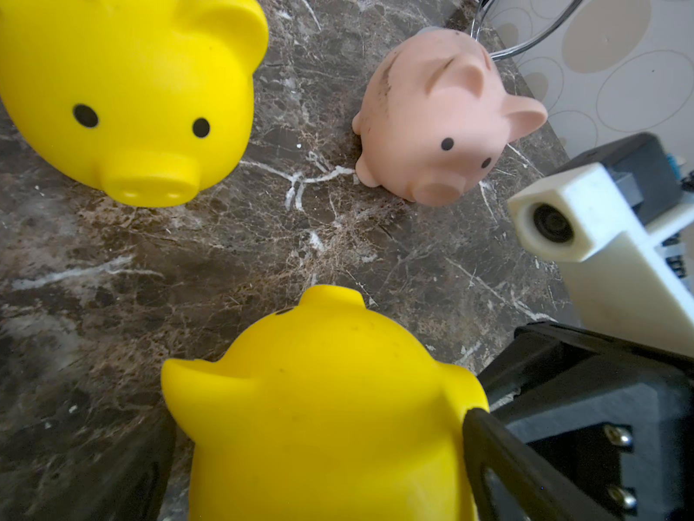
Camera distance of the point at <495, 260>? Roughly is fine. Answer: Depth: 0.32 meters.
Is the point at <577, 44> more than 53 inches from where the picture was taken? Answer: nope
